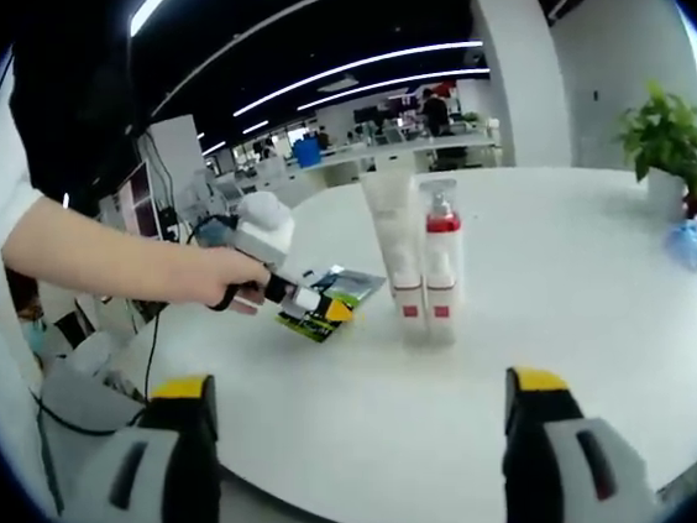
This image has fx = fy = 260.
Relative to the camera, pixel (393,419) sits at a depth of 207 millimeters.
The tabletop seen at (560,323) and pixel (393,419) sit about 225 millimeters from each other.
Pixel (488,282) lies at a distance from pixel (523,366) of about 156 millimeters.
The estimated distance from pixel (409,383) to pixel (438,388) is 30 millimeters.
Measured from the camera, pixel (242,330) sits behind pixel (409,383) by 155 millimeters.
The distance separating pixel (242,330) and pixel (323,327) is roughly 147 millimeters.
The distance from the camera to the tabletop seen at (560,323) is 227 millimeters.
